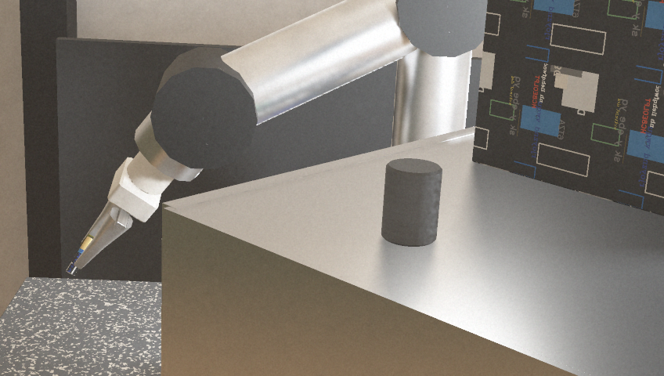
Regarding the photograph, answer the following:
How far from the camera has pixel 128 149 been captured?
160.3 centimetres

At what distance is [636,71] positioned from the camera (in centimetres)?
54.0

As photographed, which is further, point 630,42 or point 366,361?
point 630,42

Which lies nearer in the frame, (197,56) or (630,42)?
(630,42)

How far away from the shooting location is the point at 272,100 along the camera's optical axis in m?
1.04

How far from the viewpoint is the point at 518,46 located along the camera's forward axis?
586 millimetres

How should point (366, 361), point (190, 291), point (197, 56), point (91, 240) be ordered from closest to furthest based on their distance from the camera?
point (366, 361) < point (190, 291) < point (197, 56) < point (91, 240)

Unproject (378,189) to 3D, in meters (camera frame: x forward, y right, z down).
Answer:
(0.562, 0.025, 0.001)

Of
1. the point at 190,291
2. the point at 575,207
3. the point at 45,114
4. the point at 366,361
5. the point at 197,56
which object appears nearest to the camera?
the point at 366,361

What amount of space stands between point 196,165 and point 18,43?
2343 mm

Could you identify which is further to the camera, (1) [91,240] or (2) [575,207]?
(1) [91,240]

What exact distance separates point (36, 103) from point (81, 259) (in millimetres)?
2008

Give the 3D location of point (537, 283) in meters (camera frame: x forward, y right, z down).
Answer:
(0.446, 0.087, 0.041)

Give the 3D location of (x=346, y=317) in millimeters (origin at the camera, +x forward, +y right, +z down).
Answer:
(441, 6, 54)

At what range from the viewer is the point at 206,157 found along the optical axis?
3.337 feet

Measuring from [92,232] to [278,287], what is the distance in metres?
0.73

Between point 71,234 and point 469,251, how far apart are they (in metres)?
1.25

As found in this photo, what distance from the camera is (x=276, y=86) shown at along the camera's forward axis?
103.2 centimetres

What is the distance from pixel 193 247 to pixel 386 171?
0.10 meters

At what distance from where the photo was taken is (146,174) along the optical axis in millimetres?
1073

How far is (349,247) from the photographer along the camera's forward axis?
47.5 cm

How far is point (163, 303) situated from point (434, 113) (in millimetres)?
608

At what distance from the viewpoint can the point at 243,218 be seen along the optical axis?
0.51 metres
